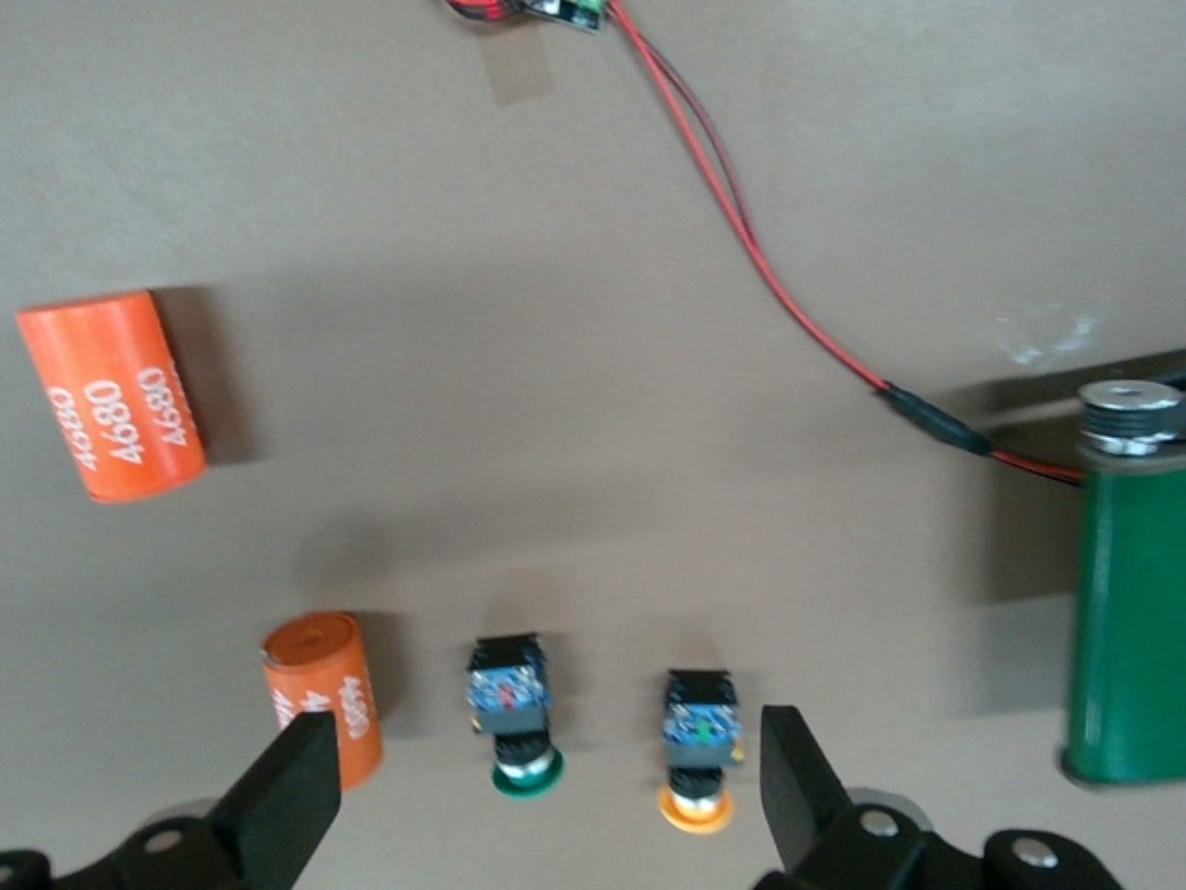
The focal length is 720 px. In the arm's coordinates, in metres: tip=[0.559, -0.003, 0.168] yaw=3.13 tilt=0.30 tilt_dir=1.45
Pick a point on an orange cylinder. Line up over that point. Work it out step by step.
Orange cylinder: at (100, 353)
Going straight down, the gripper lands at: (588, 441)
Error right in the picture ≈ -0.189 m
Error up in the picture ≈ 0.054 m
Picture right, in the arm's axes = (cos(yaw), sin(yaw)) = (cos(3.13), sin(3.13)) = (-1.000, 0.012)
Picture up, in the arm's axes = (-sin(yaw), cos(yaw)) = (-0.012, -1.000)
Move = error right · picture right + error up · picture up = -0.189 · (-1.000, 0.012) + 0.054 · (-0.012, -1.000) = (0.188, -0.056) m
Target = tip + move = (0.559, -0.003) + (0.188, -0.056) = (0.747, -0.059) m
Length of the move = √(0.188² + (-0.056)²) = 0.196 m
Lined up before the move (within 0.02 m)? 0.196 ≥ 0.02, so no
